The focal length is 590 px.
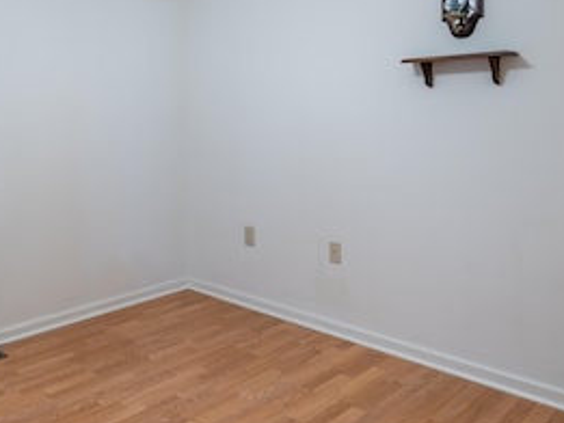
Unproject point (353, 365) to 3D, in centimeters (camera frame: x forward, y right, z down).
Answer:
(304, 30, 70)

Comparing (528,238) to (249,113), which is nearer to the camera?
(528,238)

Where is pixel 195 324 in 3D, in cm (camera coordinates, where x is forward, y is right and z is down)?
(343, -51, 62)

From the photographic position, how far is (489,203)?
2.82 meters

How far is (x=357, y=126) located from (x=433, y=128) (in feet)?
1.31

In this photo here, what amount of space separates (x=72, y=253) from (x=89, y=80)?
1016 millimetres

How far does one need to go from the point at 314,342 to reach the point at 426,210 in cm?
90

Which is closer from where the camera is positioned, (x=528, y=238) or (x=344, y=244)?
(x=528, y=238)

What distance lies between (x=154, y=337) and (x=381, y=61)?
6.12 feet

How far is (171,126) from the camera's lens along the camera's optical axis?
386 cm

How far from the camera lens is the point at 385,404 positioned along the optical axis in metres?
2.69

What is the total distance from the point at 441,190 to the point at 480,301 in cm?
50

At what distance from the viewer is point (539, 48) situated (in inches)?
102

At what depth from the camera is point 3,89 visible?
9.32 feet

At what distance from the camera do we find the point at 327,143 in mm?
3298

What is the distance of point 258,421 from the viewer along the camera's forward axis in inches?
97.6

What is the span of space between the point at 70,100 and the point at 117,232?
2.87 ft

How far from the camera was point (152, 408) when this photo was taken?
2506 mm

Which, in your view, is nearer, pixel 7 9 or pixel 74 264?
pixel 7 9

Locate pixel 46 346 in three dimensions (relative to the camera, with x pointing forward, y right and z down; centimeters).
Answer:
(302, -123, 69)

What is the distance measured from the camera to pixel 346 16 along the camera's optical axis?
3.10 meters
